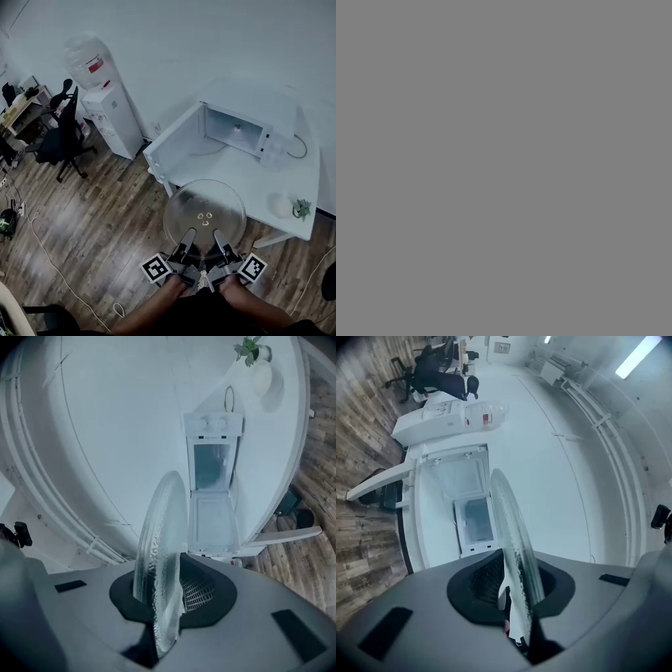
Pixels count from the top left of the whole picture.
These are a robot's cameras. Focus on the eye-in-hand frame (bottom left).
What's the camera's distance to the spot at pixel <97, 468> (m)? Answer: Its depth is about 1.031 m.
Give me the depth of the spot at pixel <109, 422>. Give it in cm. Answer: Its depth is about 64.9 cm.
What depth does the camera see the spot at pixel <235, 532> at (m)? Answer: 0.385 m.
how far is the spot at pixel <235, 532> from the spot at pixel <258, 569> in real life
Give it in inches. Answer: I get 53.9 in.
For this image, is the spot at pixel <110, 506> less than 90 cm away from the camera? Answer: no
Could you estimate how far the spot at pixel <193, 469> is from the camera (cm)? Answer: I'd estimate 51.4 cm.
